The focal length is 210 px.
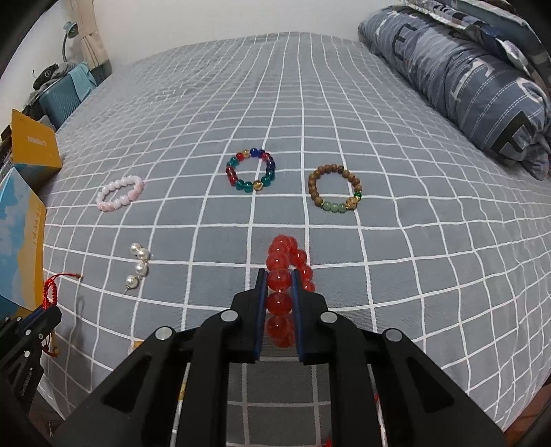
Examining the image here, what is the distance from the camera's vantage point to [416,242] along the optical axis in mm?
176

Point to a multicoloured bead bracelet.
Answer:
(251,171)

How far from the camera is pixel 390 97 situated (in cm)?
40.9

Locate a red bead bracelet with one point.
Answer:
(286,261)

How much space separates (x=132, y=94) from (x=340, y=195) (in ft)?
2.610

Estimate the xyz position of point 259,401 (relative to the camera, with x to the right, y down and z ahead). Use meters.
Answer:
(-0.015, 0.123, 0.108)

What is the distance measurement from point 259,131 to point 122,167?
222mm

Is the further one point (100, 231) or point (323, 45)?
point (323, 45)

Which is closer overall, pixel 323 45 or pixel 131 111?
pixel 131 111

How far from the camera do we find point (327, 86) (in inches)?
16.61

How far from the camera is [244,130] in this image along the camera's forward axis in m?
0.288

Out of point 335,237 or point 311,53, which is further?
point 311,53

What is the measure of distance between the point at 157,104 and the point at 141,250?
0.445m

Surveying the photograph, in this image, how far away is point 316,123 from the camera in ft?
0.983

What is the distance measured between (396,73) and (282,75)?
45.5 cm

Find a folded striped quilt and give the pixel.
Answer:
(465, 75)

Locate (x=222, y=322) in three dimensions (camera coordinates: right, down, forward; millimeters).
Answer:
(-21, 35, 68)

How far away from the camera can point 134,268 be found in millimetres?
162

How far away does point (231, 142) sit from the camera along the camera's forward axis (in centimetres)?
26.8

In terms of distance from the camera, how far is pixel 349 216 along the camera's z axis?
0.637ft
